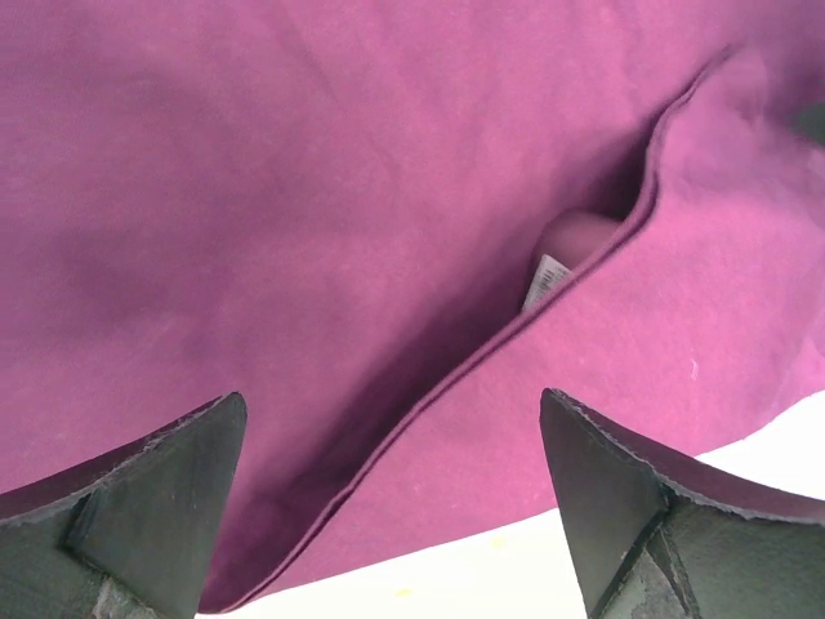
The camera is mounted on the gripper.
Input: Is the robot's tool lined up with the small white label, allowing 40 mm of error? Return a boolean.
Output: false
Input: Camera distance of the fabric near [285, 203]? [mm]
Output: Estimated at 181 mm.
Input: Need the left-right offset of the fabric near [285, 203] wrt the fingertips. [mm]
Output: Should be 40 mm left.
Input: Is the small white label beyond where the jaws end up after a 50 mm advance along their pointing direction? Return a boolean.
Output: true
